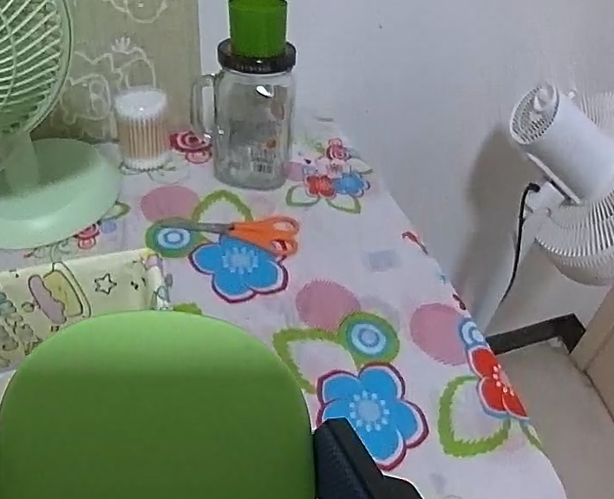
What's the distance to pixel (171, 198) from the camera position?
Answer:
~51.4cm
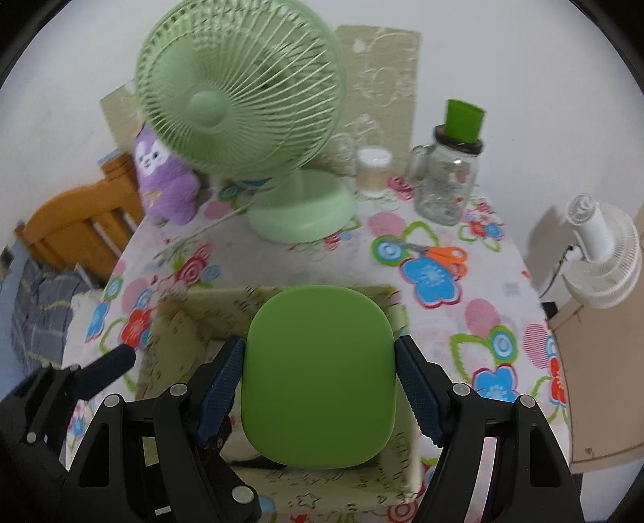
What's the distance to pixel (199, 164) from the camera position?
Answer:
~22.2cm
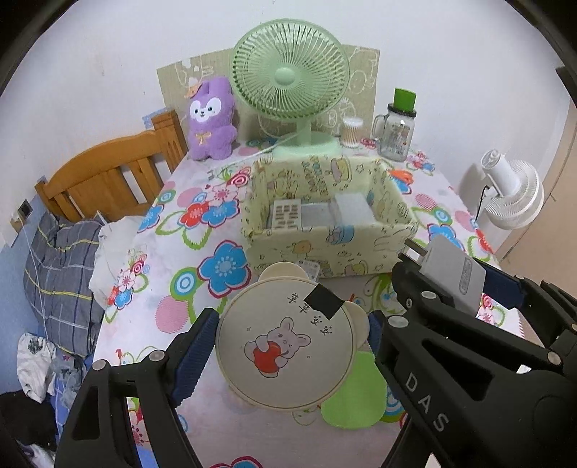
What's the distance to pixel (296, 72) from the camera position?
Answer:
~27.3cm
